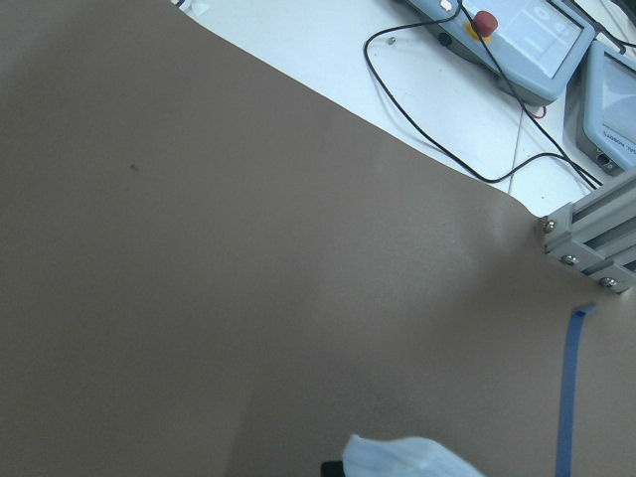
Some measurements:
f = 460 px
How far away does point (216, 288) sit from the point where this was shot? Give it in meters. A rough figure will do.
Around 0.23 m.
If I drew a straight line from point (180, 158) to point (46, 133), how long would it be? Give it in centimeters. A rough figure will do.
Around 7 cm.
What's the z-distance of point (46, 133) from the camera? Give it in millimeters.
Around 232 mm.
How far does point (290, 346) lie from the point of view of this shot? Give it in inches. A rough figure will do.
Around 9 in.
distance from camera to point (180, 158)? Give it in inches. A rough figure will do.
Around 10 in.
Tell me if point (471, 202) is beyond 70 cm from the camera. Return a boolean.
False
